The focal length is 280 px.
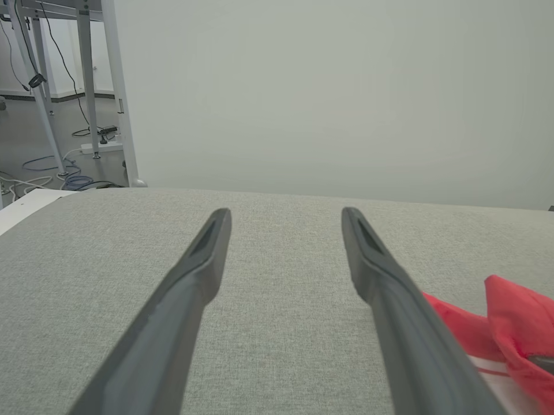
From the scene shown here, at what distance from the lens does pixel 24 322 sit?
25.1cm

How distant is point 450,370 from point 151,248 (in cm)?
34.8

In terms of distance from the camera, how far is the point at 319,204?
48.7cm

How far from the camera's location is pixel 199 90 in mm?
650

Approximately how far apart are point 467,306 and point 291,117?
52.0 cm

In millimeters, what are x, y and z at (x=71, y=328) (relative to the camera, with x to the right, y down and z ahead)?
(-184, 109, 248)

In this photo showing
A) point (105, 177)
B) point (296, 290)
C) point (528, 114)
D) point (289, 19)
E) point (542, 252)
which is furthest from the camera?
point (105, 177)

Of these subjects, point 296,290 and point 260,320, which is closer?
point 260,320

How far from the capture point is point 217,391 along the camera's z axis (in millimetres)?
217

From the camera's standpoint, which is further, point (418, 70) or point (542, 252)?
point (418, 70)

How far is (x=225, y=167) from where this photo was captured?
2.454 ft

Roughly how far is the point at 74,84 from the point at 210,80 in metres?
2.714

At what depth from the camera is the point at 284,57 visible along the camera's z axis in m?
0.605

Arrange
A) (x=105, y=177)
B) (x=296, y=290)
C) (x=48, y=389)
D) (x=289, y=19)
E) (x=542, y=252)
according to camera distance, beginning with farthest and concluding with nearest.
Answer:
1. (x=105, y=177)
2. (x=289, y=19)
3. (x=542, y=252)
4. (x=296, y=290)
5. (x=48, y=389)

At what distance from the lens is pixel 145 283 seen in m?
0.297

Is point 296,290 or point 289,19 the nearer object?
point 296,290

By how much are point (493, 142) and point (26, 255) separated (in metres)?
0.929

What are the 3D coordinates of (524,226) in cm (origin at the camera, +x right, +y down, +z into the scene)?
(43.2, 3.3, 48.3)

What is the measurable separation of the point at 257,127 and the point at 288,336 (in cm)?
53.6

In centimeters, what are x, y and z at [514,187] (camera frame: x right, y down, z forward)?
(63.4, -5.3, 73.7)

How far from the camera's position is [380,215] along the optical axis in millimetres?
464

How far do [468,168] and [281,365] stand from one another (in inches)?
28.39

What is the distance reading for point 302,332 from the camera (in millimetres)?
262
